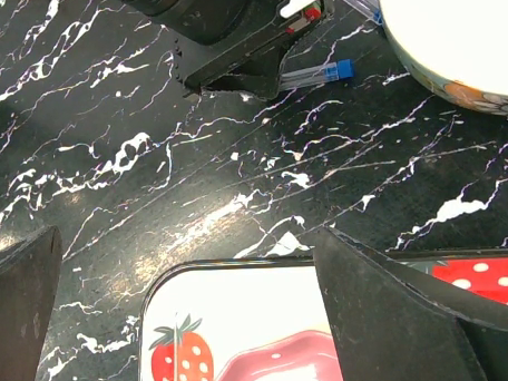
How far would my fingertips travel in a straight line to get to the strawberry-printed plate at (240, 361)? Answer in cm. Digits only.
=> 16.2
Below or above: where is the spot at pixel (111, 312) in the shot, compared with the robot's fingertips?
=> below
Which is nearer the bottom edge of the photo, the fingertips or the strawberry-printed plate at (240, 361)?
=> the strawberry-printed plate at (240, 361)
